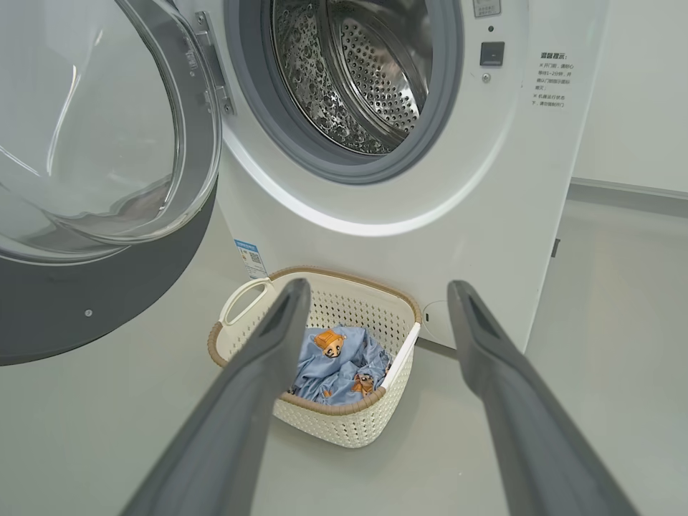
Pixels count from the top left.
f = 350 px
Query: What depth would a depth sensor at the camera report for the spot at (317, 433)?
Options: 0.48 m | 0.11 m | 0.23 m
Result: 0.48 m
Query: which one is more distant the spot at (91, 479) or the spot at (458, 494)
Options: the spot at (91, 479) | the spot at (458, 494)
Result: the spot at (91, 479)
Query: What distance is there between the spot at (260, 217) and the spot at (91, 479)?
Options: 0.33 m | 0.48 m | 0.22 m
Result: 0.48 m
